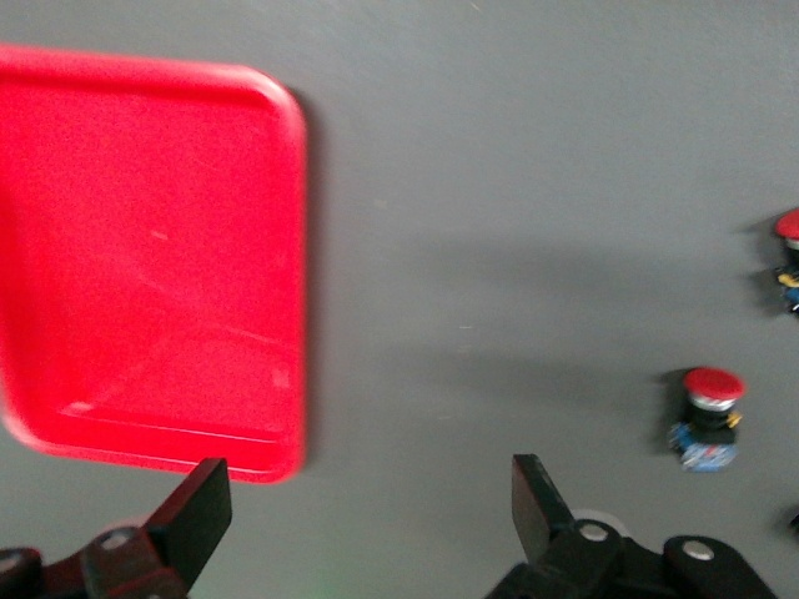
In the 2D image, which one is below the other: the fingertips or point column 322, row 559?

In the 2D image, point column 322, row 559 is below the fingertips.

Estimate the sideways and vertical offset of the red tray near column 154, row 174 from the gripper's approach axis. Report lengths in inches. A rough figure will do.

To center the red tray near column 154, row 174 on the tool axis, the gripper moves 7 in left and 6 in up.

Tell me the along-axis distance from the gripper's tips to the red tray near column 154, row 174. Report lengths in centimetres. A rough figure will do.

The gripper's remaining advance to be level with the red tray near column 154, row 174 is 21 cm.

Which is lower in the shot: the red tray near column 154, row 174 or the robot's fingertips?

The robot's fingertips are lower in the shot.

